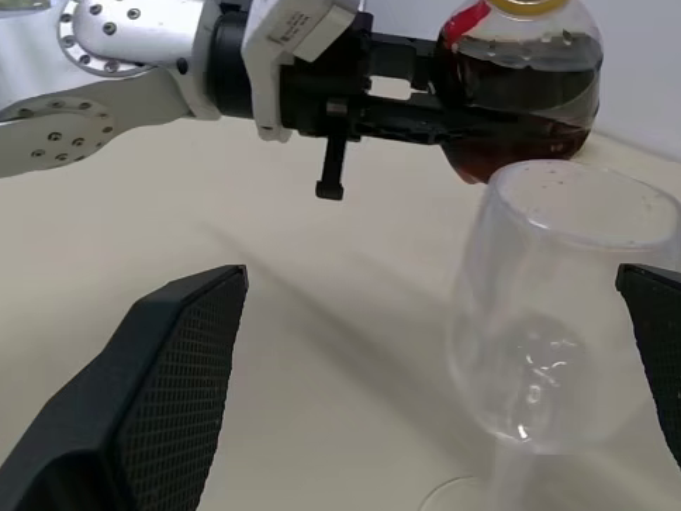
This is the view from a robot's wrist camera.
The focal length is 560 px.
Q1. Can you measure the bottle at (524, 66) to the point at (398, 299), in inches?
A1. My estimate is 8.3 inches.

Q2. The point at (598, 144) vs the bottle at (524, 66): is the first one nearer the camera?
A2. no

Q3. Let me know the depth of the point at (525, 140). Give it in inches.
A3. The camera is 9.4 inches from the point at (525, 140).

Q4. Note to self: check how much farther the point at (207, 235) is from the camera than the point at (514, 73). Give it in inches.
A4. Looks like 9.4 inches.

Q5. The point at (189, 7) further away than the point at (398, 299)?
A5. no

